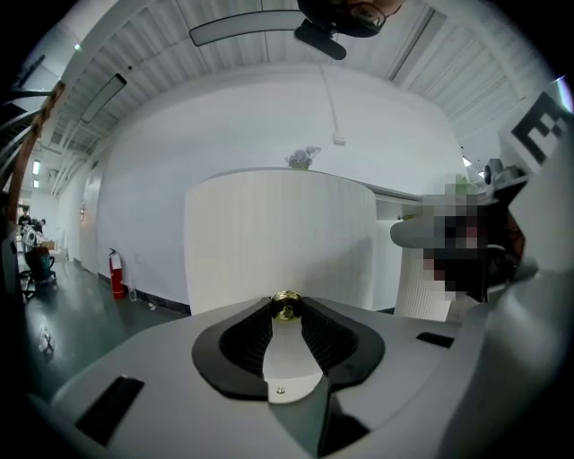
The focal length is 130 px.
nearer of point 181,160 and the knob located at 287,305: The knob located at 287,305
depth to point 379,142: 0.853 meters
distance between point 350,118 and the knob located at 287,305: 1.344 meters
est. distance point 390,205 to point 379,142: 0.924 meters
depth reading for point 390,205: 0.343 meters
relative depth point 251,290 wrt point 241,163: -0.755 meters
